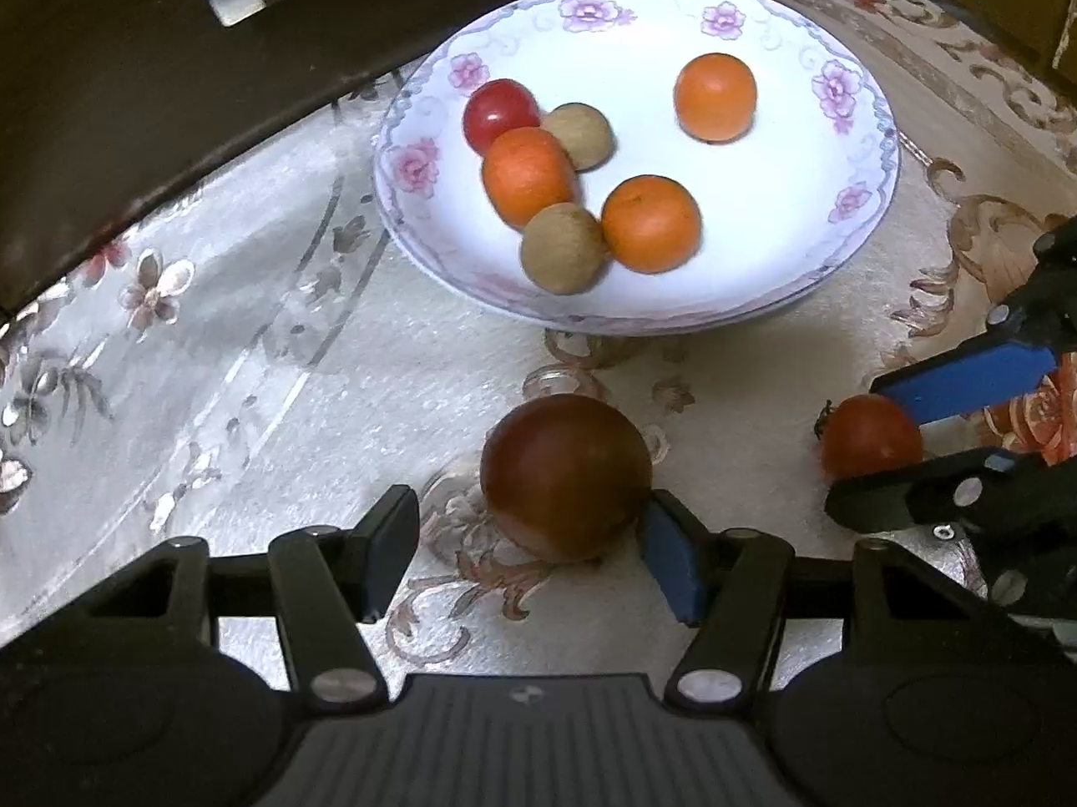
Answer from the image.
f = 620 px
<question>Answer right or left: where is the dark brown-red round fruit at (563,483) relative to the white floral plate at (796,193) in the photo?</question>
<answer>left</answer>
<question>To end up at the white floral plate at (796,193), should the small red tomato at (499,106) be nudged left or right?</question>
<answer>right</answer>
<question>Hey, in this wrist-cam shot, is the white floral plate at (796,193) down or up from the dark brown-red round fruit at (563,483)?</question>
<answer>up</answer>
